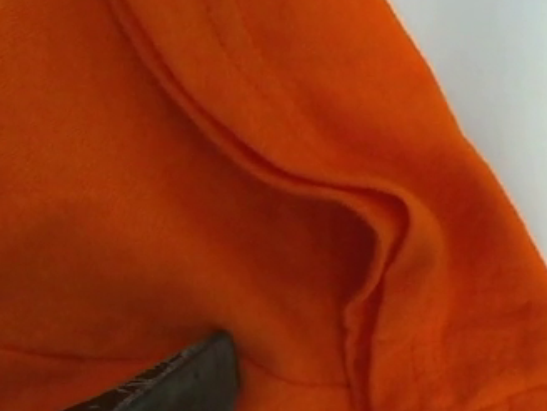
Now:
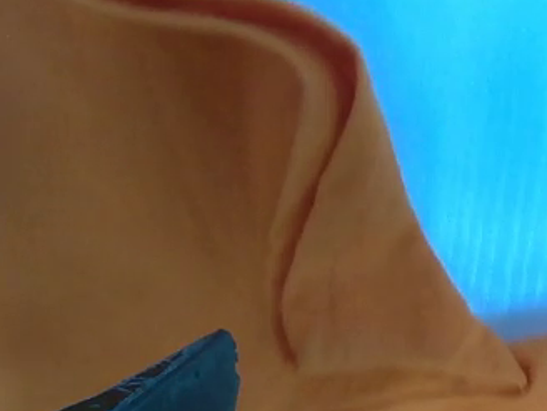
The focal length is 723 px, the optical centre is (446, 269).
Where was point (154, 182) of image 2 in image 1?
out of view
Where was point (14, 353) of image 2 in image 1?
out of view
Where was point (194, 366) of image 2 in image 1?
on the gripper
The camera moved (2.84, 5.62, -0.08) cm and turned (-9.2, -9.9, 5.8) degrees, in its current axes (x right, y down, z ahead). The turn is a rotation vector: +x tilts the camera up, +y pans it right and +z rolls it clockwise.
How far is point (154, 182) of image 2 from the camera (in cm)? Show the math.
In image 1: out of view, so can't triangulate
Estimated depth: about 16.6 cm
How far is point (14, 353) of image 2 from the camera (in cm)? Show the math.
In image 1: out of view, so can't triangulate
Estimated depth: about 16.0 cm
